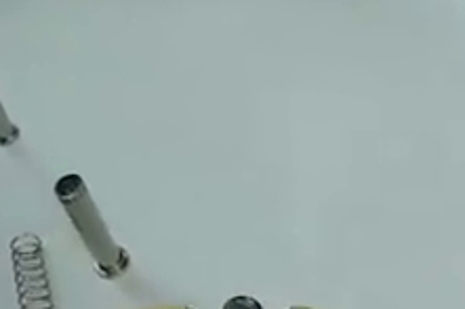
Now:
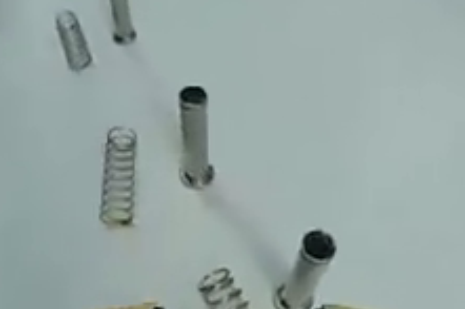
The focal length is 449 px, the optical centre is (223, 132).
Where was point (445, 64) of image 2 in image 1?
[341, 63]
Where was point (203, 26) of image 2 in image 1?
[83, 102]
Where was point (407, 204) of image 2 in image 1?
[340, 225]
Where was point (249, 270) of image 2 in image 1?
out of view
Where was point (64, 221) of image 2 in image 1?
out of view
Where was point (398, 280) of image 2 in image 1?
out of view
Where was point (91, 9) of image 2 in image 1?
out of view
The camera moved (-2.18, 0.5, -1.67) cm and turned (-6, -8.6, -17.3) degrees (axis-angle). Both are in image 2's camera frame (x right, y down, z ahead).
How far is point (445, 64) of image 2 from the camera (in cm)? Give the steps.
Match in image 1: (341, 63)
Lens distortion: too large to triangulate
Estimated depth ≈ 29.8 cm
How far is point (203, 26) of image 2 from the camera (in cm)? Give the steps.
Match in image 1: (83, 102)
Lens distortion: too large to triangulate
Estimated depth ≈ 31.5 cm
